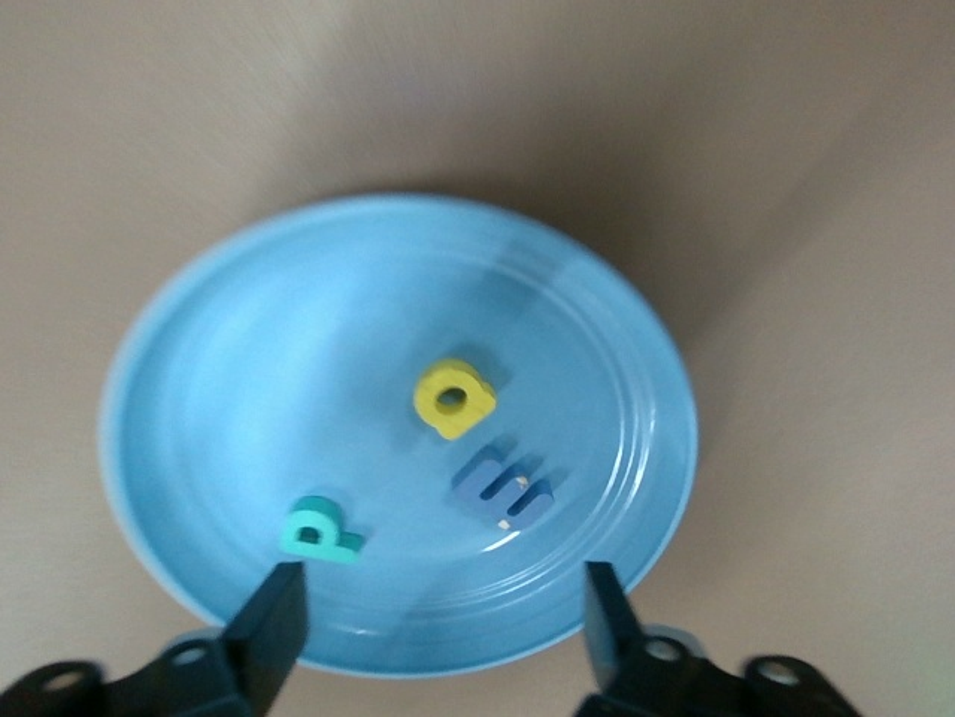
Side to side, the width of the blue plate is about one hundred ninety-one millimetres.
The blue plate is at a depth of one hundred eighty-seven millimetres.
